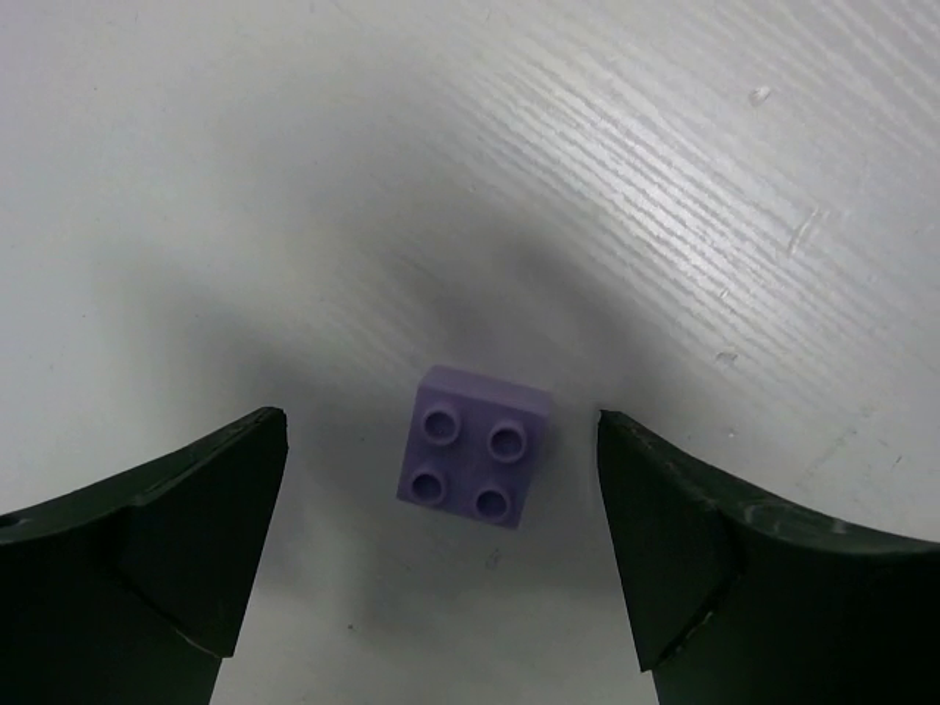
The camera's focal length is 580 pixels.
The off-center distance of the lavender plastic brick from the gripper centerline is 0.010 meters to the right.
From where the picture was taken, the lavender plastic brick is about 0.136 meters away.
